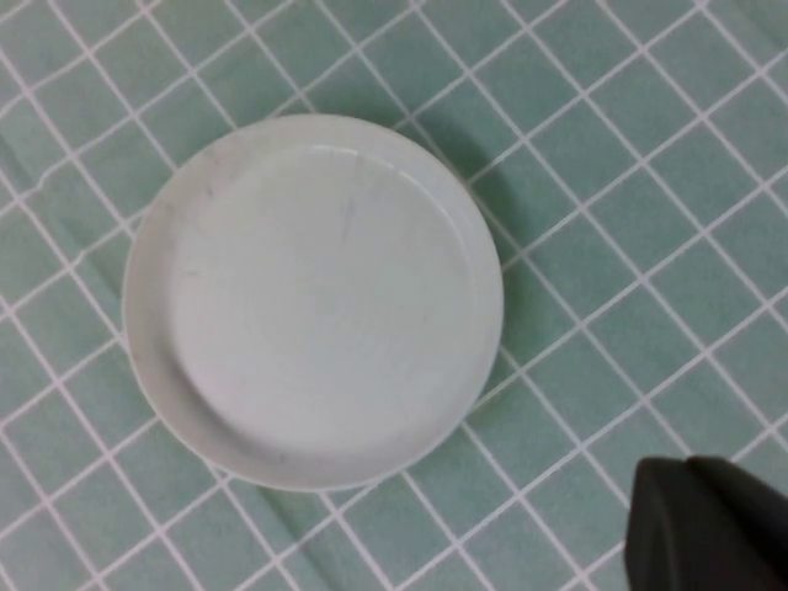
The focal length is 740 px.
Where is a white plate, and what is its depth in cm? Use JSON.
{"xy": [313, 292], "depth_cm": 39.9}
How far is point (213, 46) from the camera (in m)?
0.42
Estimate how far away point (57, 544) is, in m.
0.40
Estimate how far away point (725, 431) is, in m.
0.38
